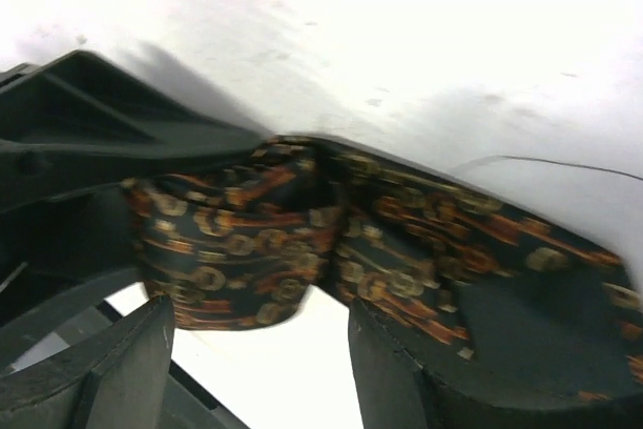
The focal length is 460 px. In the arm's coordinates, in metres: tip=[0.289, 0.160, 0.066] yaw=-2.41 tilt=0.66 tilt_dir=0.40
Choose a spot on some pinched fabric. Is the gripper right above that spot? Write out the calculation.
Pinched fabric: pixel (323, 216)
Spot straight below the gripper: (293, 275)
Offset right in the picture ≈ 0.005 m
Offset up in the picture ≈ 0.021 m
Picture right, in the arm's axes = (cos(yaw), sin(yaw)) = (cos(-2.41), sin(-2.41)) = (-0.744, -0.668)
Picture up, in the arm's axes = (-sin(yaw), cos(yaw)) = (0.668, -0.744)
Move = offset right × picture right + offset up × picture up = 0.005 × (-0.744, -0.668) + 0.021 × (0.668, -0.744) = (0.010, -0.019) m
New position = tip + move = (0.289, 0.160) + (0.010, -0.019) = (0.299, 0.141) m
Length of the move = √(0.010² + (-0.019)²) = 0.021 m
Lined up (within 0.02 m)? 0.021 ≥ 0.02, so no
